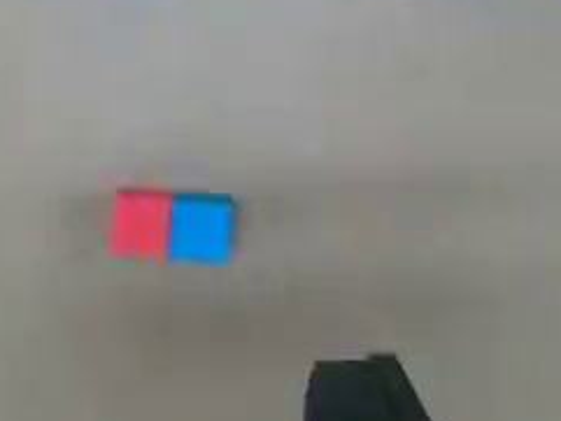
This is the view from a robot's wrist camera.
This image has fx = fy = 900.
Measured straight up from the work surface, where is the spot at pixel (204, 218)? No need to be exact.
35 millimeters.
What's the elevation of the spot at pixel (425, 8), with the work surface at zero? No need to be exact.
0 millimeters.
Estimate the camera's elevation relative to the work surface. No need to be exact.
557 millimeters.
